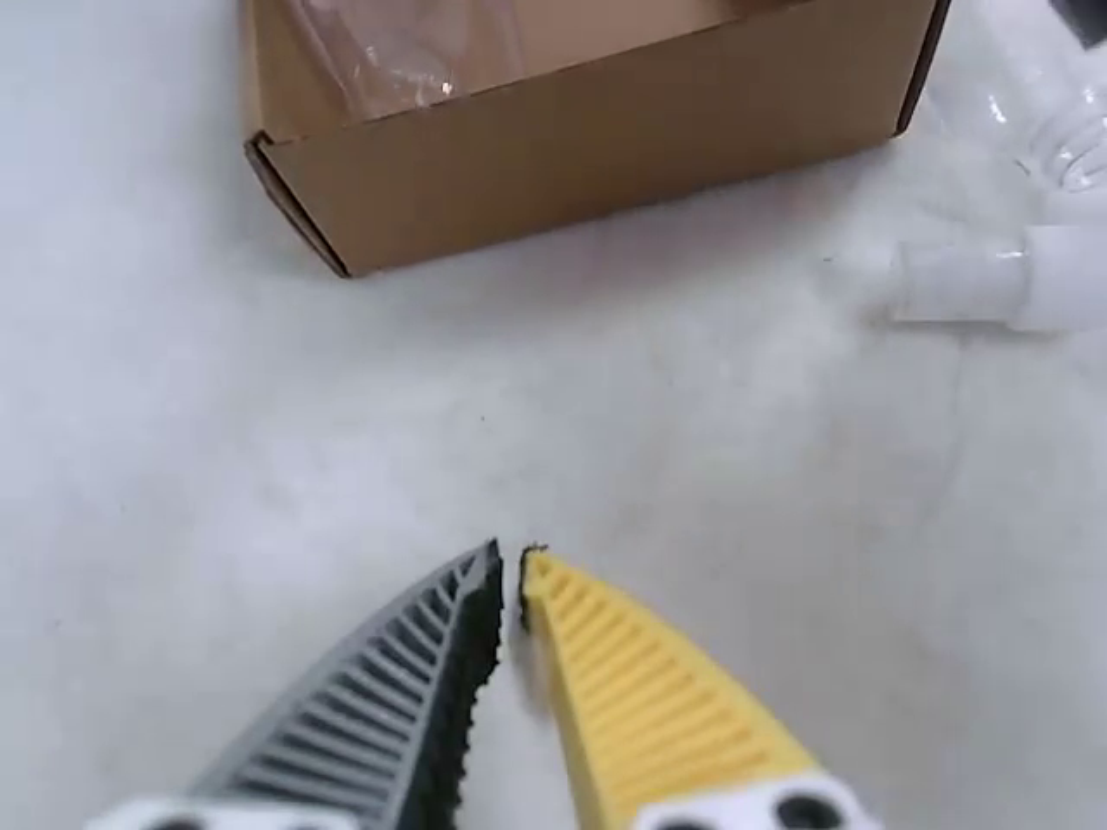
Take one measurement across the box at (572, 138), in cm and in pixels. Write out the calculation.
Real size ≈ 15.7 cm
Edges: (244, 138), (888, 138)
Apparent size = 888 - 244 = 644 px
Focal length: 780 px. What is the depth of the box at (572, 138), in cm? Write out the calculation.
Depth = focal length * real size / apparent size = 780 * 15.7 / 644 = 19.0 cm
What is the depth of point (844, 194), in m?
0.20
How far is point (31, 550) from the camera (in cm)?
19.9
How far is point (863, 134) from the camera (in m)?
0.20
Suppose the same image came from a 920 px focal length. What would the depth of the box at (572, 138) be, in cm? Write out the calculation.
Depth = focal length * real size / apparent size = 920 * 15.7 / 644 = 22.4 cm
